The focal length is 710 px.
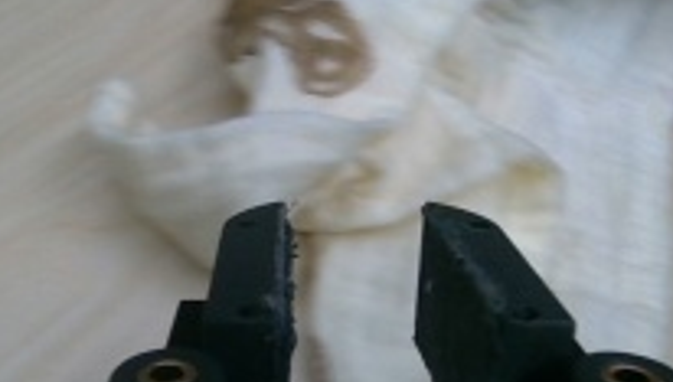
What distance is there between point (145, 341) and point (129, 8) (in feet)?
0.423

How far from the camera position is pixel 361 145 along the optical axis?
0.184 m

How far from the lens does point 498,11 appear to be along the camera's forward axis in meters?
0.275

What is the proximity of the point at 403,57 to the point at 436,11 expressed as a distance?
0.80 inches

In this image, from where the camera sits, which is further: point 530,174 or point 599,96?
point 599,96

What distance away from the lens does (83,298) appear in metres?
0.181

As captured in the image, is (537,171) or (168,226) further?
(537,171)

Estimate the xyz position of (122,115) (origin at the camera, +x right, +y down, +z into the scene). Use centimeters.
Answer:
(-6.3, -2.2, 20.4)

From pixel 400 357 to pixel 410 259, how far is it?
3.0cm

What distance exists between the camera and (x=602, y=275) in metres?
0.209

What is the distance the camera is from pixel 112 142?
0.187m

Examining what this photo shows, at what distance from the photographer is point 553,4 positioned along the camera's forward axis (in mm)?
282

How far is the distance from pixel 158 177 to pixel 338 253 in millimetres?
54

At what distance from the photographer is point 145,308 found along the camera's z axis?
0.598 feet

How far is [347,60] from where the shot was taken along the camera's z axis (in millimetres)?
193

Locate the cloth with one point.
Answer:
(406, 253)

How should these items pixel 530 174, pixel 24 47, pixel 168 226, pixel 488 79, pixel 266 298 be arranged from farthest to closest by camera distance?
pixel 488 79 > pixel 24 47 > pixel 530 174 > pixel 168 226 > pixel 266 298

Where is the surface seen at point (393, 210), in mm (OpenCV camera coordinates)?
(15, 6, 199)
